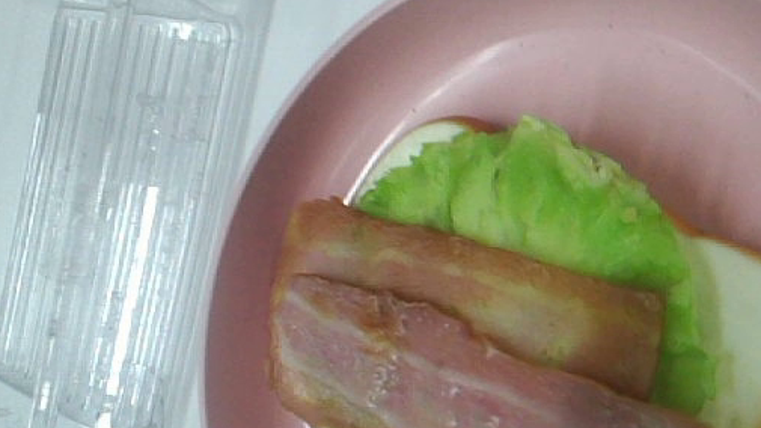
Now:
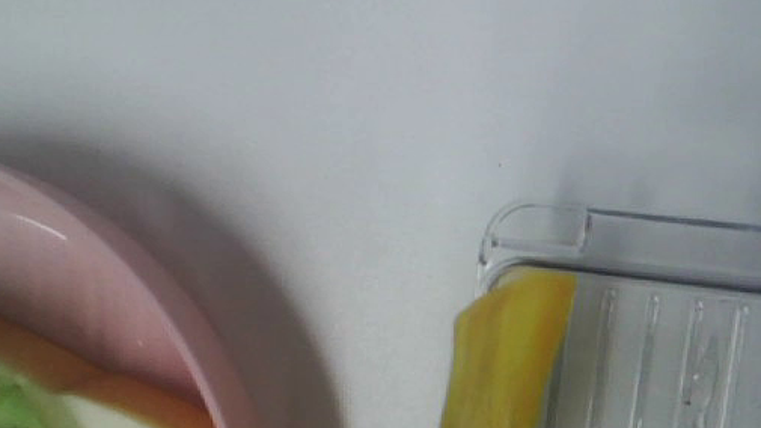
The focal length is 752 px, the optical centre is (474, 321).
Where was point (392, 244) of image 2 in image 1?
out of view
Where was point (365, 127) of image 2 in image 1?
out of view
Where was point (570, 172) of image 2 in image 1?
out of view
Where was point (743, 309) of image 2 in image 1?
out of view
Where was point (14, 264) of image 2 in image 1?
[640, 115]
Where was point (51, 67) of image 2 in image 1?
out of view
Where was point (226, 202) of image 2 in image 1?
out of view
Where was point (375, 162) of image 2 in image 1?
out of view
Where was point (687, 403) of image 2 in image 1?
out of view
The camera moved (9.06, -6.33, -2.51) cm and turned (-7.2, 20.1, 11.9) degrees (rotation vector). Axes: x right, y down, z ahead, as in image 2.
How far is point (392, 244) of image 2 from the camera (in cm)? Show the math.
Match in image 1: out of view, so can't triangulate
Depth by eye ≈ 20.5 cm
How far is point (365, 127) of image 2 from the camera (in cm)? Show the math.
Match in image 1: out of view, so can't triangulate
Depth by eye ≈ 20.3 cm
